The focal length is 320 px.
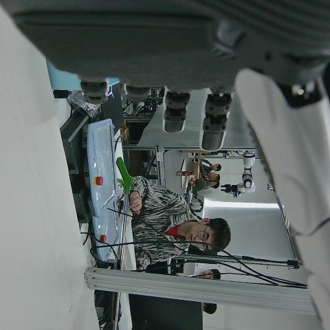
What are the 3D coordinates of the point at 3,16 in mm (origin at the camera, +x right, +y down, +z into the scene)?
(-300, -275, 570)

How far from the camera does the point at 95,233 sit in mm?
1174

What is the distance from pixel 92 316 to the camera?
1.03 meters

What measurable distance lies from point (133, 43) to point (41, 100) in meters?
0.68

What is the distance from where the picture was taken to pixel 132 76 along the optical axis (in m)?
0.10

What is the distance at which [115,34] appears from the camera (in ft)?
0.27

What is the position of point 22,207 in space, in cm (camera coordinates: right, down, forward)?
(-29.6, 8.8, 64.3)

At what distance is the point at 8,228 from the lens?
600 millimetres

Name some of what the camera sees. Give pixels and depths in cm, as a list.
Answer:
- person (165, 219): 200.6 cm

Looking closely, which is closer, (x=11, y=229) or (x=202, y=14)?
(x=202, y=14)

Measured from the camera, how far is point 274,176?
14.4cm

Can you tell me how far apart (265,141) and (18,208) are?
1.995 feet

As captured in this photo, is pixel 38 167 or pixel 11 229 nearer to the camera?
pixel 11 229

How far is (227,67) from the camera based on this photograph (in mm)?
91

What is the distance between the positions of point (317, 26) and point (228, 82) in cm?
3.2

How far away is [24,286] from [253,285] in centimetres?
58.0

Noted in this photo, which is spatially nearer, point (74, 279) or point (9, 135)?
point (9, 135)

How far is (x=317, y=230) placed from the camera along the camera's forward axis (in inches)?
6.08
